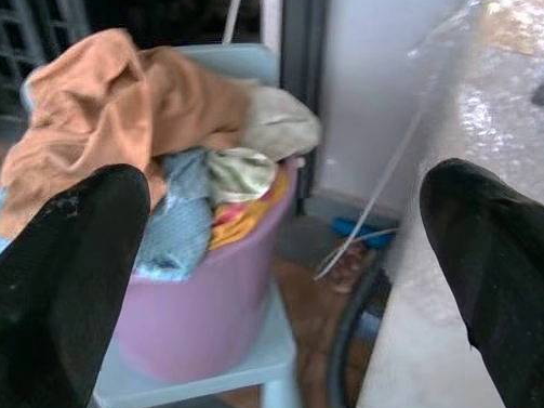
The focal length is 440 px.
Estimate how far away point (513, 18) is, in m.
0.298
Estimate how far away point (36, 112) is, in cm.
42.0
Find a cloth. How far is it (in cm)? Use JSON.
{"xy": [111, 103], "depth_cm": 36.5}
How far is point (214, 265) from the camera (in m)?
0.403
